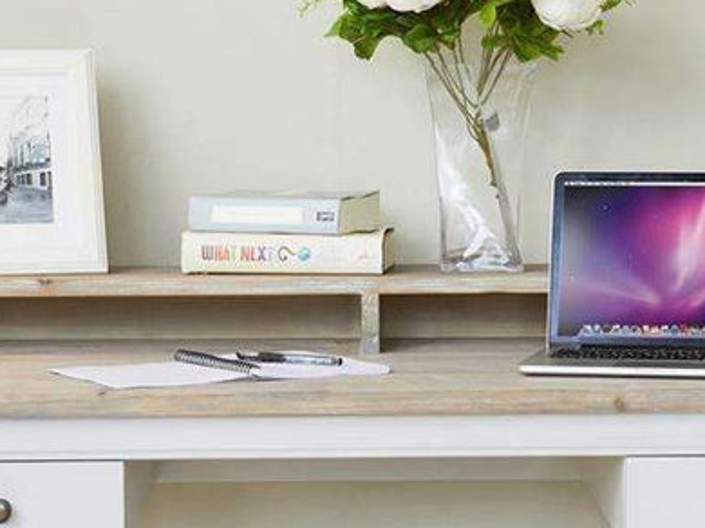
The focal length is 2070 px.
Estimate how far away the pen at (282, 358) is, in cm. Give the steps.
Opposite edges: (236, 357), (343, 358)
Physical size parallel to the image plane ≈ 12.2 cm
Apparent size = √((343 − 236)² + (358 − 357)²) = 107 px
Depth = focal length × physical size / apparent size = 2070 × 12.2 / 107 = 236.0 cm
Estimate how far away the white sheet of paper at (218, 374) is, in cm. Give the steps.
Opposite edges: (58, 376), (390, 367)
Physical size parallel to the image plane ≈ 37.0 cm
Apparent size = √((390 − 58)² + (376 − 367)²) = 332 px
Depth = focal length × physical size / apparent size = 2070 × 37.0 / 332 = 230.7 cm
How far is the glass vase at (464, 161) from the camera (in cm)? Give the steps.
Opposite edges: (475, 41), (475, 272)
Physical size parallel to the image plane ≈ 29.2 cm
Apparent size = 272 − 41 = 231 px
Depth = focal length × physical size / apparent size = 2070 × 29.2 / 231 = 261.7 cm
